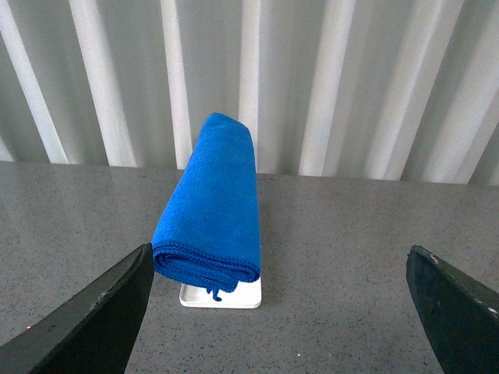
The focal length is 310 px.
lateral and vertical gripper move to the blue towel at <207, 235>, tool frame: Left: 49 millimetres, down: 117 millimetres.
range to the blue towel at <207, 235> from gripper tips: 205 millimetres.
